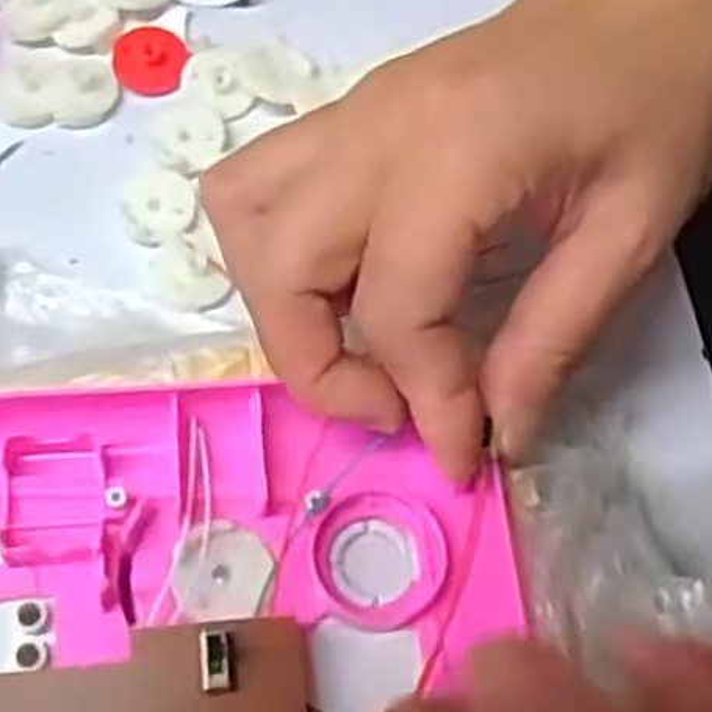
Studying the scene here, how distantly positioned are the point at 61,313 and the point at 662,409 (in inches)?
6.58

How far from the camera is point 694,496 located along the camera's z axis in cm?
30.0

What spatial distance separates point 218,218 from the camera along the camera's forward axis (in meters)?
0.257

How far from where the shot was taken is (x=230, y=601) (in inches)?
10.03

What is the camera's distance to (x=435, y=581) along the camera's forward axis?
0.260 metres

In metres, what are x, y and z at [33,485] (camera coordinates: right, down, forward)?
(-0.074, 0.030, 0.260)

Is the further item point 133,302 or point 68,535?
point 133,302

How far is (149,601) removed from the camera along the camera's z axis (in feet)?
0.828

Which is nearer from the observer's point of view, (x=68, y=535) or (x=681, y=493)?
(x=68, y=535)

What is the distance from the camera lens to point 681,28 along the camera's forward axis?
236mm

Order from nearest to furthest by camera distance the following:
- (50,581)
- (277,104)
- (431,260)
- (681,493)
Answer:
(431,260)
(50,581)
(681,493)
(277,104)

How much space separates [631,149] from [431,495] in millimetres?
92

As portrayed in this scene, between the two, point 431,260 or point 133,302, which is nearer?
point 431,260

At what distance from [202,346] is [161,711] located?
84 mm

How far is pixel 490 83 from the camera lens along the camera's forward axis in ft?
0.725

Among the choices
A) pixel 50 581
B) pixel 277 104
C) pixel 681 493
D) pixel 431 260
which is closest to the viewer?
pixel 431 260

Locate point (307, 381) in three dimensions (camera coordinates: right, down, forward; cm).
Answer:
(-1.1, 0.5, 24.7)

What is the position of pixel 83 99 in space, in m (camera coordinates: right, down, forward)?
(-0.084, -0.079, 0.343)

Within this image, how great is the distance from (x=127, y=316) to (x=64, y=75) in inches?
3.33

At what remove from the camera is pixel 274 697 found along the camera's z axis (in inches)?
9.36

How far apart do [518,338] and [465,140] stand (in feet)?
0.168

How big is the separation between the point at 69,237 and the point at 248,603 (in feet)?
0.432

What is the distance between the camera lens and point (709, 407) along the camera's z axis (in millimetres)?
309
